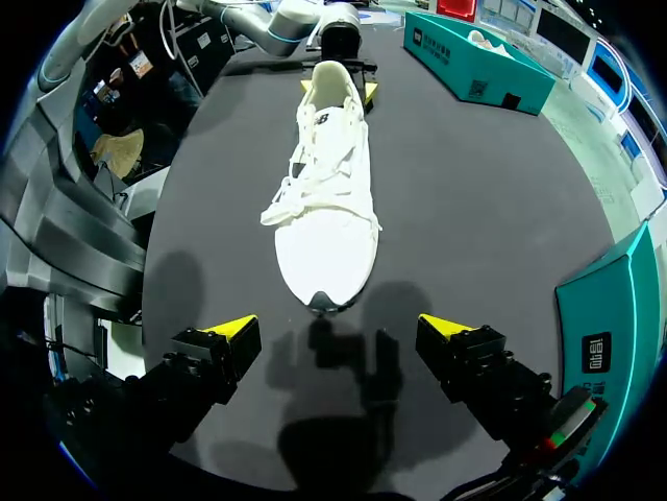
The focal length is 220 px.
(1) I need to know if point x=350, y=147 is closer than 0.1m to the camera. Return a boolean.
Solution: False
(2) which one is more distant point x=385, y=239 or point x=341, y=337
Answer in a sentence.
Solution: I'd go with point x=385, y=239.
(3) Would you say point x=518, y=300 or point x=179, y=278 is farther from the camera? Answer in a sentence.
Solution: Point x=179, y=278 is more distant.
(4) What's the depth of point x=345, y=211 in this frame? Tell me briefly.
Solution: Approximately 0.205m.
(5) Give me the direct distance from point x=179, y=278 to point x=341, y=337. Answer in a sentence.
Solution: They're about 0.231m apart.
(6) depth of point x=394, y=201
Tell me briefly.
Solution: Roughly 0.264m from the viewpoint.
